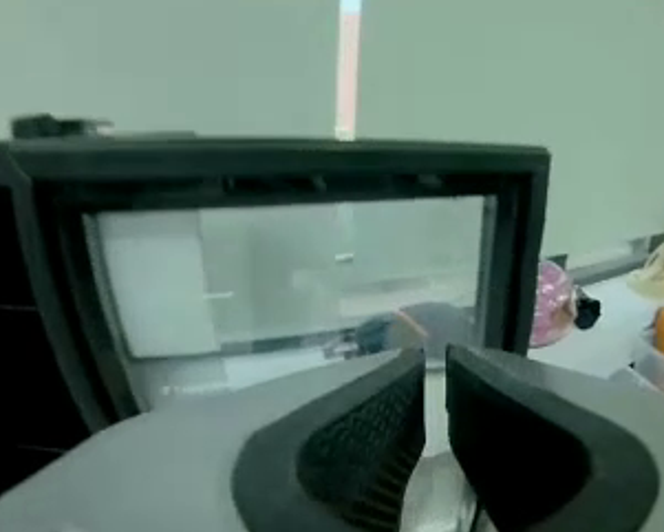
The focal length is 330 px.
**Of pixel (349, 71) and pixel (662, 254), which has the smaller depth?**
Pixel (349, 71).

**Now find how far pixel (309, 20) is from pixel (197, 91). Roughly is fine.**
12 inches.

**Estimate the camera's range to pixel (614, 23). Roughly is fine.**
28 inches.

